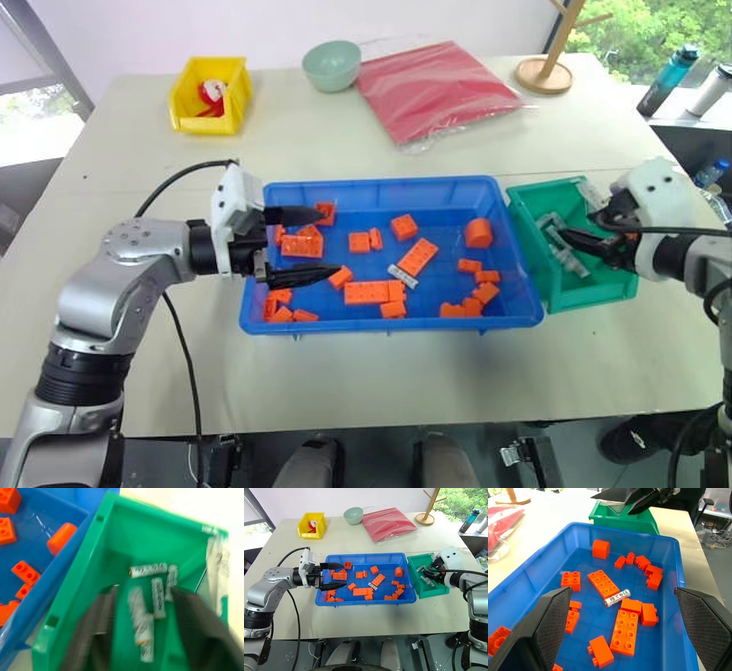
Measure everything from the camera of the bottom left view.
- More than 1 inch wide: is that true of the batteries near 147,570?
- Nope
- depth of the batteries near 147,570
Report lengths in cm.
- Looks like 19 centimetres.
